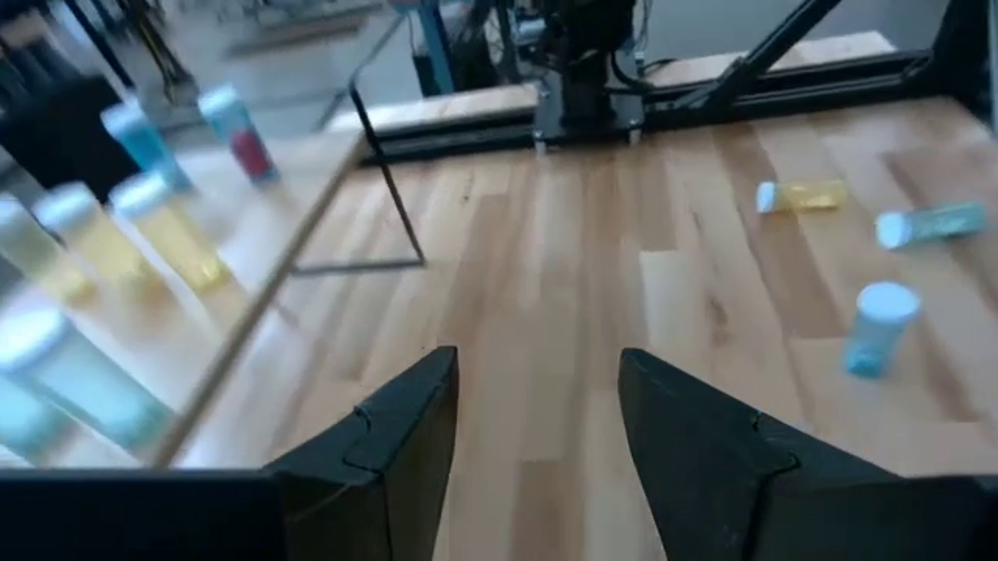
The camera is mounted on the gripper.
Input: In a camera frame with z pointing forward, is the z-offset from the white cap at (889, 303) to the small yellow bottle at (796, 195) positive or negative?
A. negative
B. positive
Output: B.
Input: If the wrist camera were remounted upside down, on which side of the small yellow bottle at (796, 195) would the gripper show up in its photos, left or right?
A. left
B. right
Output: B.
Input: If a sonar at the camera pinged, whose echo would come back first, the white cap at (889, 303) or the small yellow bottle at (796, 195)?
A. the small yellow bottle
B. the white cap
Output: B.
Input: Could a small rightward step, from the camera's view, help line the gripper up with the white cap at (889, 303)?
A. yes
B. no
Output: A.
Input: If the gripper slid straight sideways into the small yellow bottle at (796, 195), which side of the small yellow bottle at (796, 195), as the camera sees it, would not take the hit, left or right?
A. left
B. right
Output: B.
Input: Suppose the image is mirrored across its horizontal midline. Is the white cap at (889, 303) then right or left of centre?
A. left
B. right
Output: B.
